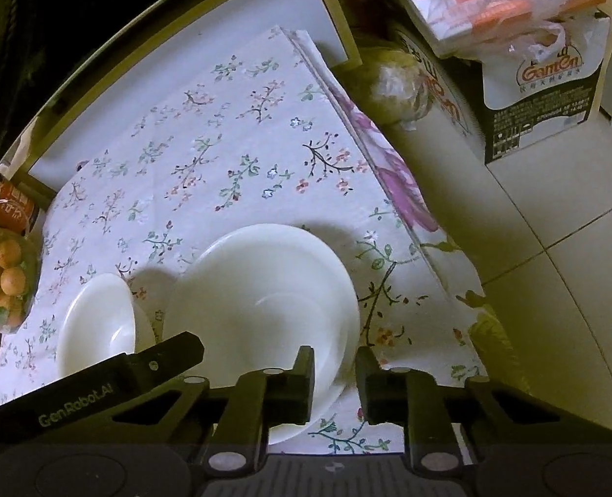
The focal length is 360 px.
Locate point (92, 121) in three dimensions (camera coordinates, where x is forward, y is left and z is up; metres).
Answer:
(0.409, 0.292, 0.173)

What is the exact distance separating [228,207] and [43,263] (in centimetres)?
31.0

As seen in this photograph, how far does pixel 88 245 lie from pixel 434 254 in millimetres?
355

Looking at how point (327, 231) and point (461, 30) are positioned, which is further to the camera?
point (461, 30)

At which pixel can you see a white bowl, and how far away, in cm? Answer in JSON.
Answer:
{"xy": [264, 310], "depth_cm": 19.6}

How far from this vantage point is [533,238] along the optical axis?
18.55 inches

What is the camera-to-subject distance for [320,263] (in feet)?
0.561

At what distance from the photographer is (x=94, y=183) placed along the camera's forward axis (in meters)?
0.407

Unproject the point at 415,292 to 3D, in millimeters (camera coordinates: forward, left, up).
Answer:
(194, -61, -24)

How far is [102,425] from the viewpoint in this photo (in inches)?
2.36

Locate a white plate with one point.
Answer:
(293, 431)

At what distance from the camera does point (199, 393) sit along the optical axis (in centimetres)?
7.9

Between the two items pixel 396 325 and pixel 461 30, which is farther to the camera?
pixel 461 30

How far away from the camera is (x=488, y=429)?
0.060 metres

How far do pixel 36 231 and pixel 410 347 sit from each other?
1.669 ft

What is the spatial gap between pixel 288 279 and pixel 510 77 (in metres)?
0.422

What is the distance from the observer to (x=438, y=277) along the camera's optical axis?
19.3 centimetres

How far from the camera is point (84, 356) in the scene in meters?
0.261

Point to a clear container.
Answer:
[5, 276]

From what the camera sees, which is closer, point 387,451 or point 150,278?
point 387,451
